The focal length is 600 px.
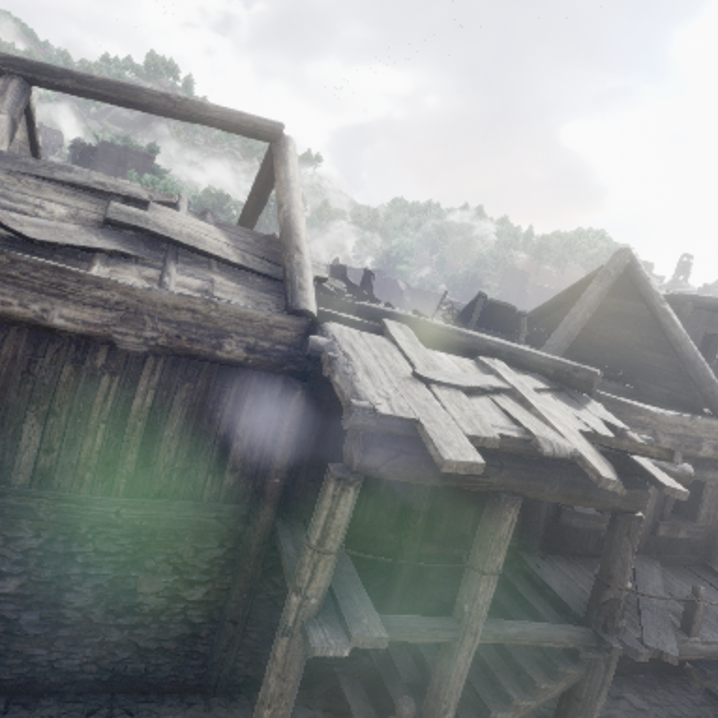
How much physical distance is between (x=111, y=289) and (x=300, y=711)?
6.91m

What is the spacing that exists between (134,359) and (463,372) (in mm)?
4609

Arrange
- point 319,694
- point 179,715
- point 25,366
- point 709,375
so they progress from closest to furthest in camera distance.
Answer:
point 25,366
point 179,715
point 319,694
point 709,375

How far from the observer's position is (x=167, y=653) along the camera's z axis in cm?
884

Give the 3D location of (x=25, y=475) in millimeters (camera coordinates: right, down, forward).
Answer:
(-4244, 1483, 7596)

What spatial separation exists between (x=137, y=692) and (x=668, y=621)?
8.22m

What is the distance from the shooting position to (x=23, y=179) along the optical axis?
27.8 feet

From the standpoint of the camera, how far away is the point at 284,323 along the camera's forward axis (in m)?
8.45

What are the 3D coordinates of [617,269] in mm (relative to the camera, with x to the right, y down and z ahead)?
(6372, -2207, 14836)

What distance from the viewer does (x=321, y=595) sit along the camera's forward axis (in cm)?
693

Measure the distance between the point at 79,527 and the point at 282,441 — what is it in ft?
9.56

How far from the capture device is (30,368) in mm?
7514

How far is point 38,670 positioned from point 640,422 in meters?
10.6

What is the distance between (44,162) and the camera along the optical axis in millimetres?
8792

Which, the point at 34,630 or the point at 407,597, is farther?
the point at 407,597

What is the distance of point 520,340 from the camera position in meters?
14.4

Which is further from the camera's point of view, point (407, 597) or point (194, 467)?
point (407, 597)

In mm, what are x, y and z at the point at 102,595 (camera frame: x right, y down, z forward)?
(-3576, 3291, 8289)

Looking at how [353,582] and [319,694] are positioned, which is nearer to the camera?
[353,582]

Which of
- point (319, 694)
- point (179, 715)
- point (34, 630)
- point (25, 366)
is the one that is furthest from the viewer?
point (319, 694)

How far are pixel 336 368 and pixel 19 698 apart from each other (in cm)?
638

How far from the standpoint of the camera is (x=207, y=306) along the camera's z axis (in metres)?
8.09

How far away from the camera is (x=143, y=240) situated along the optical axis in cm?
850
